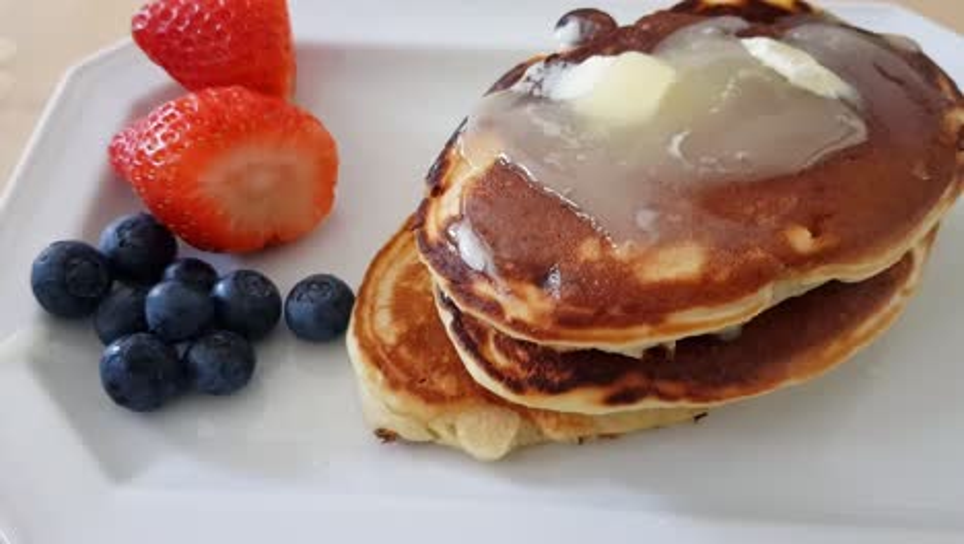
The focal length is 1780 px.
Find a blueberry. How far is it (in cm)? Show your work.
Location: (141, 371)
Opposite edges: (101, 361), (186, 384)
Apparent size = √((186 - 101)² + (384 - 361)²) = 88 px
Real size ≈ 1.5 cm
Depth = focal length × real size / apparent size = 1780 × 1.5 / 88 = 30.3 cm
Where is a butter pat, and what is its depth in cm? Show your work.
Location: (616, 87)
Opposite edges: (551, 93), (674, 81)
Apparent size = √((674 - 551)² + (93 - 81)²) = 124 px
Real size ≈ 2.2 cm
Depth = focal length × real size / apparent size = 1780 × 2.2 / 124 = 31.6 cm
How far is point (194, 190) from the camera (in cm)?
33.7
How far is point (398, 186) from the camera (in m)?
0.357
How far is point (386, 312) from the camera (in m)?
0.320
